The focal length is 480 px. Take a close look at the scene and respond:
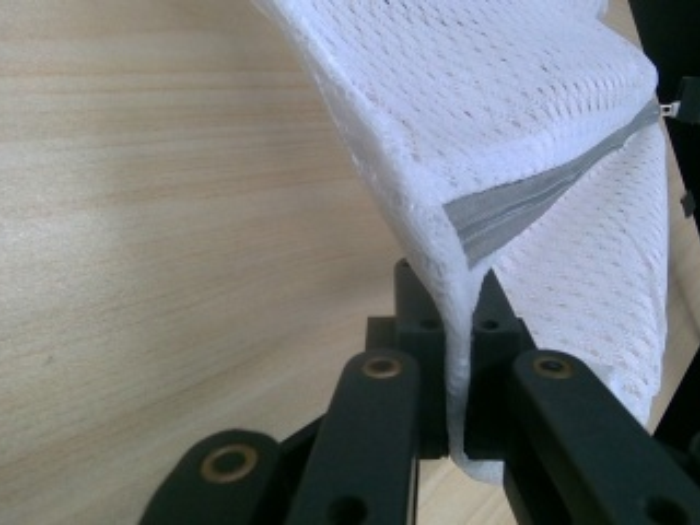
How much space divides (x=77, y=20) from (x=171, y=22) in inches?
0.92

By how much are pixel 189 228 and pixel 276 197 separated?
0.095 ft

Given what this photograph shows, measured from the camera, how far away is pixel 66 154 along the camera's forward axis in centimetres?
11.0

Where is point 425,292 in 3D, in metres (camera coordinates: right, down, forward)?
(0.015, 0.006, 0.094)

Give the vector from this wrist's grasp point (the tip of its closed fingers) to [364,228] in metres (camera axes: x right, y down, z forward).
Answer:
(-0.015, -0.019, 0.054)

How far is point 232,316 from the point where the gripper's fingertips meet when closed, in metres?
0.054

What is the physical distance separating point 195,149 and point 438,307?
81 millimetres

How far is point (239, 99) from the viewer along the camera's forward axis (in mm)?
142

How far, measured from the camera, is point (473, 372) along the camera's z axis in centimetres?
8.0

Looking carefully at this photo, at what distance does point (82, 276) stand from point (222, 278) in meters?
0.032

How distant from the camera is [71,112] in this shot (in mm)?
112

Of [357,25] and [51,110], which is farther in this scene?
[357,25]

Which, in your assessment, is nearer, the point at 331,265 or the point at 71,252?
the point at 71,252

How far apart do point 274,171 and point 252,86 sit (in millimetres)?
26

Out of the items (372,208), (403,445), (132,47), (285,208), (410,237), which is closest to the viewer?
(403,445)

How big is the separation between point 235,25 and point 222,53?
12mm

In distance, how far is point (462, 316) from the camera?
84mm

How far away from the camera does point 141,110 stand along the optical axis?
123 mm

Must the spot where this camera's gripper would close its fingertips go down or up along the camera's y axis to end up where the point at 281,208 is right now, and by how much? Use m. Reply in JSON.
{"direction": "up", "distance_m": 0.024}

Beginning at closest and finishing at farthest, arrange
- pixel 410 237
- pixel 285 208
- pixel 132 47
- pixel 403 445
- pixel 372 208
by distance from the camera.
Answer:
pixel 403 445 < pixel 410 237 < pixel 132 47 < pixel 285 208 < pixel 372 208

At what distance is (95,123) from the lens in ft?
0.378

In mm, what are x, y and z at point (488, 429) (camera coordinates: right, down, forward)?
(24, 29, 81)

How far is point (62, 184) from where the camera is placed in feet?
0.357

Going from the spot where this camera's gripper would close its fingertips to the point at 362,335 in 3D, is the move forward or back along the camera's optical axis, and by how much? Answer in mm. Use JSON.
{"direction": "forward", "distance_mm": 44}

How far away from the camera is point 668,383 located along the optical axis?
1.140 ft

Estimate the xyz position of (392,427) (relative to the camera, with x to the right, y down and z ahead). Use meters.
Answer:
(0.005, 0.021, 0.060)

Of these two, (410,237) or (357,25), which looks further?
(357,25)
